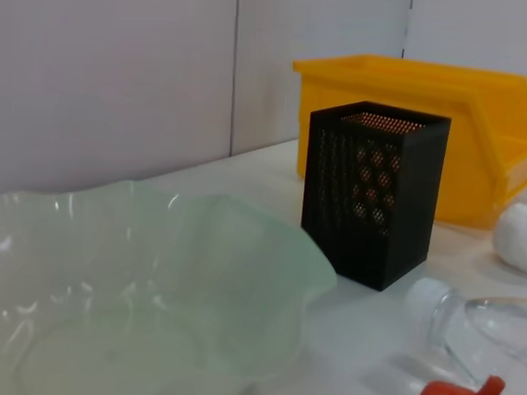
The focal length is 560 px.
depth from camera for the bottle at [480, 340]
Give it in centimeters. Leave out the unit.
29.0
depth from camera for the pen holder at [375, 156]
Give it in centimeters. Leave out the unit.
35.5
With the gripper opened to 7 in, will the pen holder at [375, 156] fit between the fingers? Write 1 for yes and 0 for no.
1
